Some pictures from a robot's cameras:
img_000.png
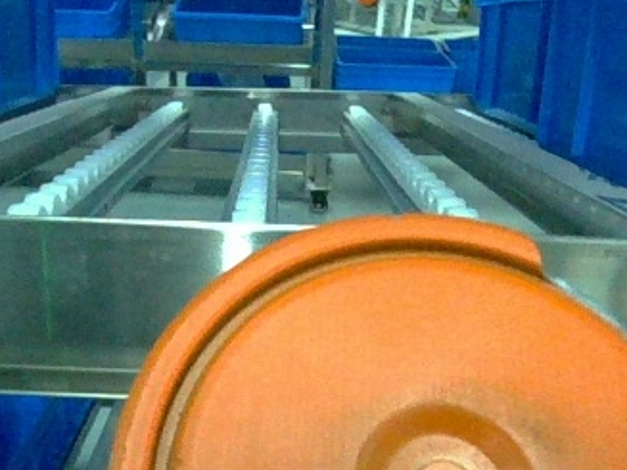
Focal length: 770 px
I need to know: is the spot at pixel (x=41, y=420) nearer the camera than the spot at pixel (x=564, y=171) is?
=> no
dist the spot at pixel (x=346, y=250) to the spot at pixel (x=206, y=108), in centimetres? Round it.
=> 124 centimetres
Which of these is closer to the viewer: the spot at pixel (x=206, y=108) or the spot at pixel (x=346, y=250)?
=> the spot at pixel (x=346, y=250)
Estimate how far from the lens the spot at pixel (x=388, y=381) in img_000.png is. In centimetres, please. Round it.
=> 6 centimetres
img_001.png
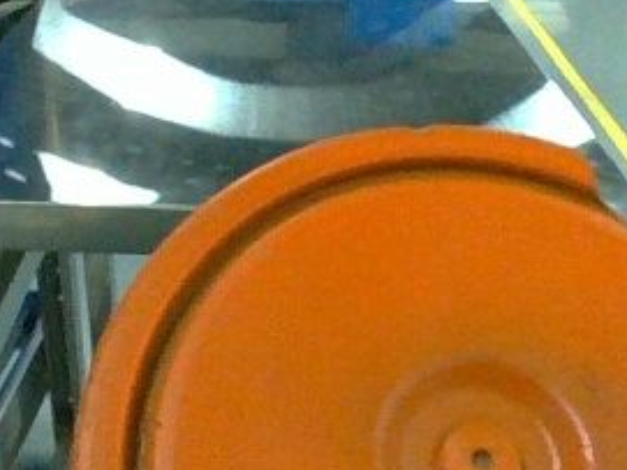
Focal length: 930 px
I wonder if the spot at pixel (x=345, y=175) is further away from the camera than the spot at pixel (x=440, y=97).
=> no
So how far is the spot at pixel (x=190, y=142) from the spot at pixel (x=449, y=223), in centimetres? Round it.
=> 69 centimetres
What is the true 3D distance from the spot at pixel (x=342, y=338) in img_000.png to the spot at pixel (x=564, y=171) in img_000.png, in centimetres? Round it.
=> 59 centimetres
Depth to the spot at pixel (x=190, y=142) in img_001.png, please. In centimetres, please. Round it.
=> 74 centimetres
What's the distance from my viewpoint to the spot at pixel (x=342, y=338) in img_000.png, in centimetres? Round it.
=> 6 centimetres
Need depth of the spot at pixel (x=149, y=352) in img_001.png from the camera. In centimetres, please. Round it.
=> 6 centimetres
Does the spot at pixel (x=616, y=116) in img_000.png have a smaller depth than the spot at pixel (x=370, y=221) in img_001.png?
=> no
